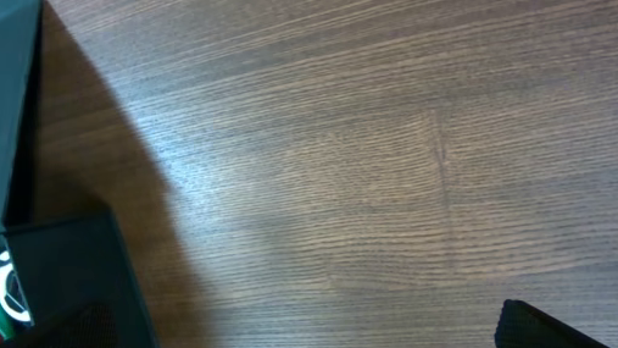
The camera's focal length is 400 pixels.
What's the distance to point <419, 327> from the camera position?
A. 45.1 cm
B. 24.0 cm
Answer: B
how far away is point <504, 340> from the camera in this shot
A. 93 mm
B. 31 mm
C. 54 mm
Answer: A
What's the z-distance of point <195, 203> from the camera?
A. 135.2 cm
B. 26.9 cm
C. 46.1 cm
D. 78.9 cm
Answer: B
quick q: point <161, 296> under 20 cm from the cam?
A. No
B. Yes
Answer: A
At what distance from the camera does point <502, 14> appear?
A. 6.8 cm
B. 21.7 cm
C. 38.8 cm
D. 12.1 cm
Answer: B
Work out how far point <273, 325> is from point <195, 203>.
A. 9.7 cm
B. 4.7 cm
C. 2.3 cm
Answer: A
